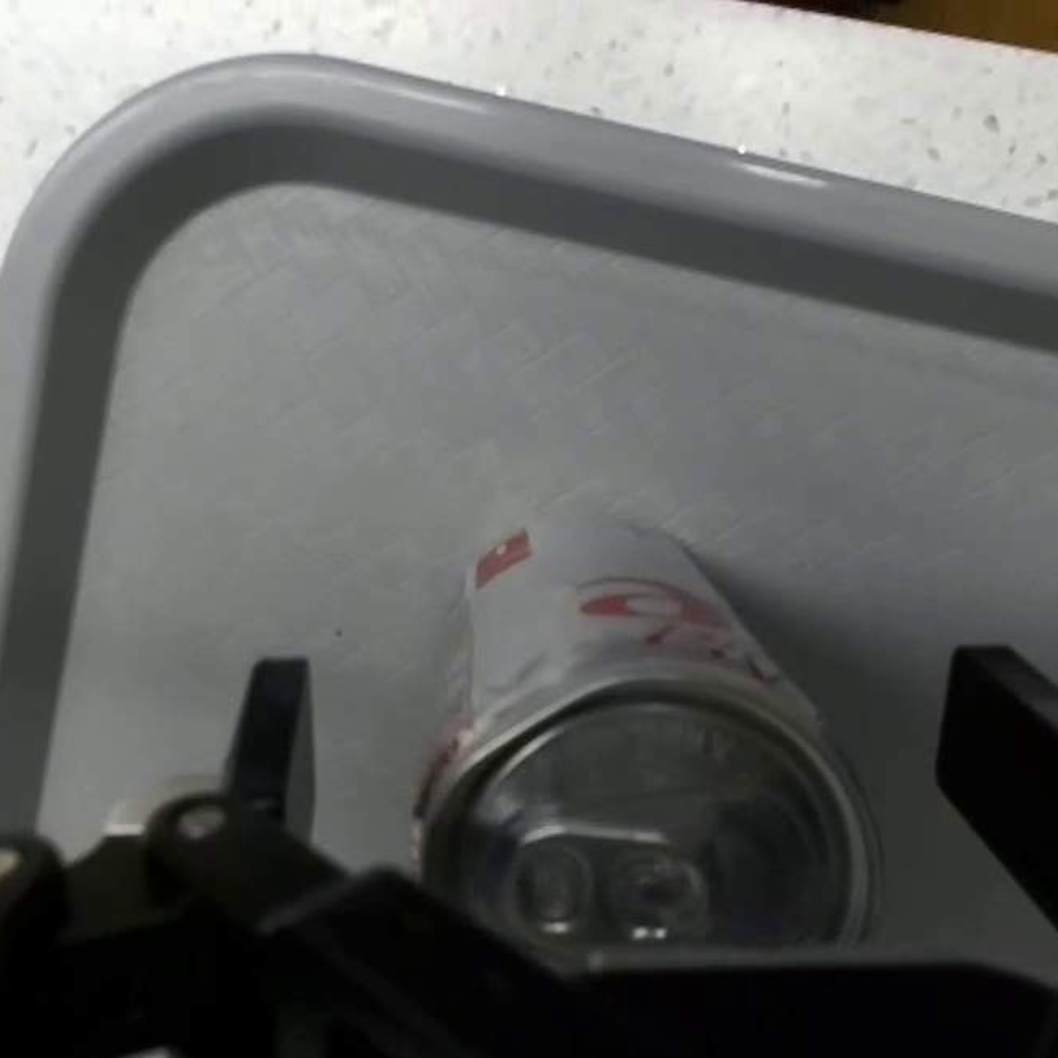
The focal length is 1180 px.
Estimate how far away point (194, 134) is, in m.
0.211
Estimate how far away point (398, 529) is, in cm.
23.8
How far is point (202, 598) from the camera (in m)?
0.244
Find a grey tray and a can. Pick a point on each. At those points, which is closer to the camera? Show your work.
Grey tray: pixel (406, 308), depth ≈ 22.9 cm
Can: pixel (643, 810), depth ≈ 13.7 cm
Depths: 13.7 < 22.9
Answer: can
